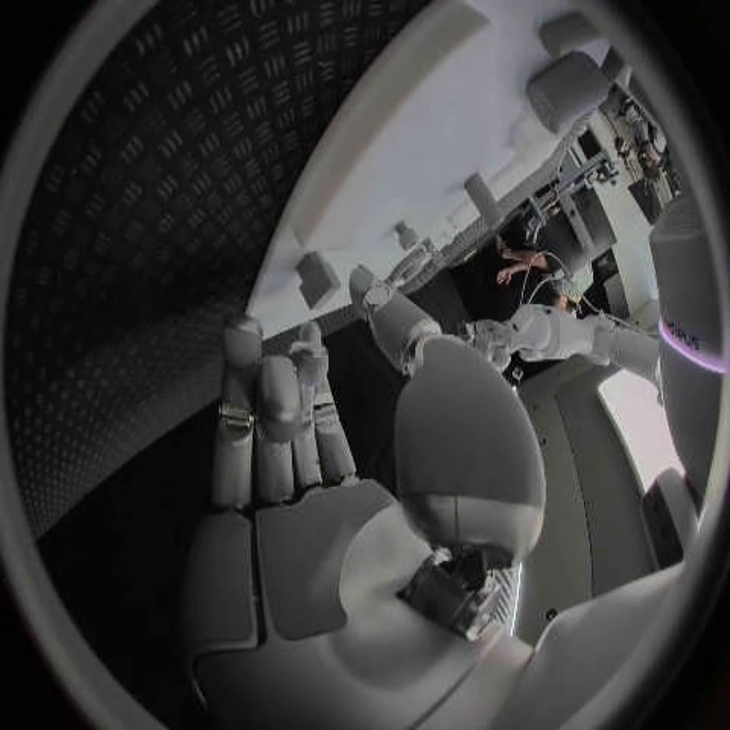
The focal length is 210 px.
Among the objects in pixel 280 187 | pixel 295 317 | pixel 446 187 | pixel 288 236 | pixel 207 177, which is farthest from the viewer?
pixel 295 317

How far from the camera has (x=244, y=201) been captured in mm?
65

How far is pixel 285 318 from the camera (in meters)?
0.178

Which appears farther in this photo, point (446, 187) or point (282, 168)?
point (446, 187)

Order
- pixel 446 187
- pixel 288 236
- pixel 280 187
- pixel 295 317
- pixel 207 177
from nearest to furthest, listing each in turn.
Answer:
1. pixel 207 177
2. pixel 280 187
3. pixel 288 236
4. pixel 446 187
5. pixel 295 317

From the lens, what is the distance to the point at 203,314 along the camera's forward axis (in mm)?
97

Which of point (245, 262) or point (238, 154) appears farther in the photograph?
point (245, 262)

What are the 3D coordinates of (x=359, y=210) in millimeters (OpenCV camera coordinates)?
(0, -59, 88)

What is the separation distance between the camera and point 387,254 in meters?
0.207

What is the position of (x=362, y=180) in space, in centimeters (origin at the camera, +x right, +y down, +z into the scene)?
(0.1, -5.9, 7.0)

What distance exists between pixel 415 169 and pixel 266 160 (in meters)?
0.069

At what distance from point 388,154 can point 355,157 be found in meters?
0.015

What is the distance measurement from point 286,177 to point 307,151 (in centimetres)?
1.2

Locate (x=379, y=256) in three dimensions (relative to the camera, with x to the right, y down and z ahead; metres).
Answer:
(0.021, -0.088, 0.197)

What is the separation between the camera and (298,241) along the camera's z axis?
3.40 inches

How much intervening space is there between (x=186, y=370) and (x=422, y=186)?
191 mm

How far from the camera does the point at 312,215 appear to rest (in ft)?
0.256

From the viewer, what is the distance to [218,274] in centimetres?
8.5

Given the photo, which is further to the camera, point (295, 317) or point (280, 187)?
point (295, 317)

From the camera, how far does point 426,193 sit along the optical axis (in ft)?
0.365

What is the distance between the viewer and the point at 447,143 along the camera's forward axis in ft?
0.239

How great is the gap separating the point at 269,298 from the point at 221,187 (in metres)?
0.081
